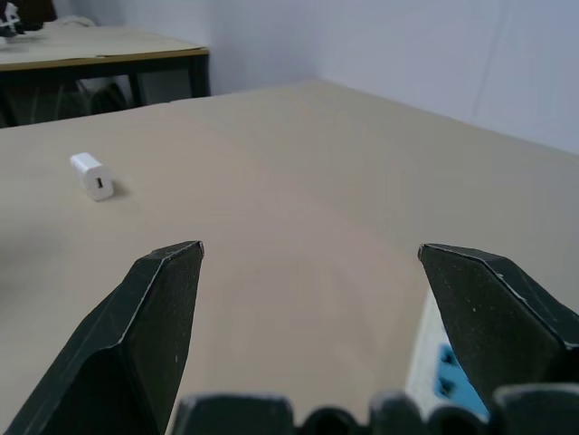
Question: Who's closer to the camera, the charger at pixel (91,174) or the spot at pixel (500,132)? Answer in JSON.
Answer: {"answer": "charger at pixel (91,174)"}

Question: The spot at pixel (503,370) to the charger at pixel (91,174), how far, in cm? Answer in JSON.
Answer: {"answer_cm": 38.4}

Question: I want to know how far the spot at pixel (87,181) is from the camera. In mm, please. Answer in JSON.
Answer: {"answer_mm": 364}

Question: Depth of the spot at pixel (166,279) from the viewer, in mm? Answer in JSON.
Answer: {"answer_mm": 74}

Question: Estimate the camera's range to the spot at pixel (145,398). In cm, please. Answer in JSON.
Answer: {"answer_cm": 6.2}

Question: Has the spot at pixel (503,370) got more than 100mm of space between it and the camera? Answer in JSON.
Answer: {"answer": false}

